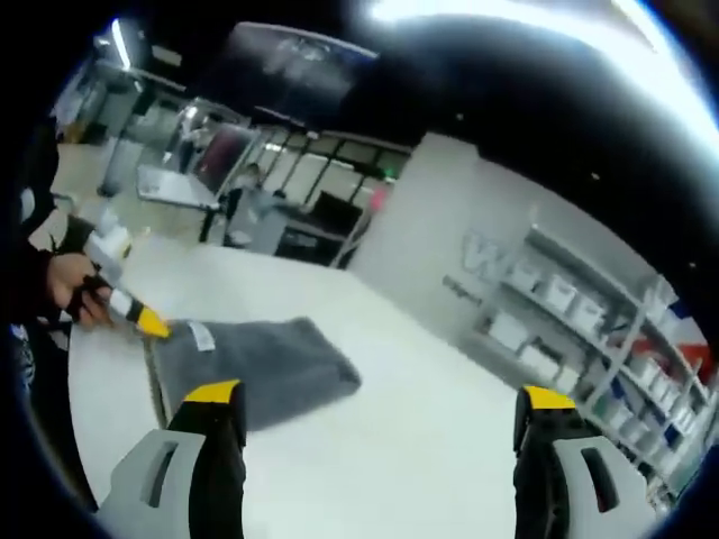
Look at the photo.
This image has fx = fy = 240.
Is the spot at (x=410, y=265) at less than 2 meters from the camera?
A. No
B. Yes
A.
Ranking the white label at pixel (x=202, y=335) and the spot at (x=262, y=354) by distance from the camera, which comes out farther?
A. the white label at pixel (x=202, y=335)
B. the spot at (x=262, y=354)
B.
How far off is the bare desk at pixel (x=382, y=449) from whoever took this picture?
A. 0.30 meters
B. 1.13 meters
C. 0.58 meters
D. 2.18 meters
A.
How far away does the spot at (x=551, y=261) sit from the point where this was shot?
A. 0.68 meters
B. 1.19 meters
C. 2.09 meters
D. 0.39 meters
C.
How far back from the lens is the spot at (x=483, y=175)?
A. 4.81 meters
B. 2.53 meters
B.
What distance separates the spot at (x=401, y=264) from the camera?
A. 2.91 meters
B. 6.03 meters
A.
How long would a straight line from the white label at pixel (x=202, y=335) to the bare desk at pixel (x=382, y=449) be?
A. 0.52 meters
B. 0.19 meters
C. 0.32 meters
C.
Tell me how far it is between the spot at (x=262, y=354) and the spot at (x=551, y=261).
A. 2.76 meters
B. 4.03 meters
A.
